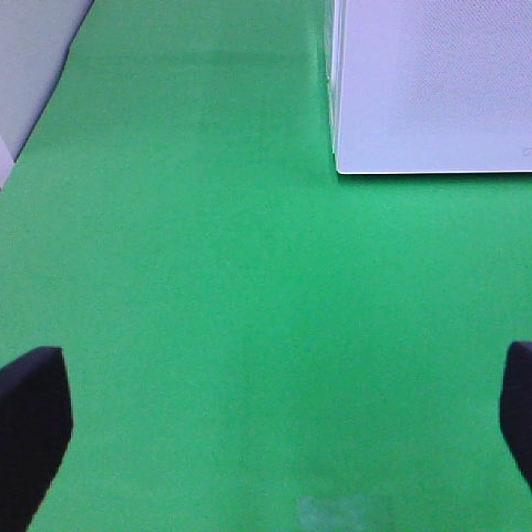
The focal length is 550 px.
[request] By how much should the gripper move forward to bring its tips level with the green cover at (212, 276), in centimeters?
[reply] The green cover at (212, 276) is 33.1 centimeters ahead.
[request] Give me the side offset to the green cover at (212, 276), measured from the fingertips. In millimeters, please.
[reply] It comes to 61 millimeters left.
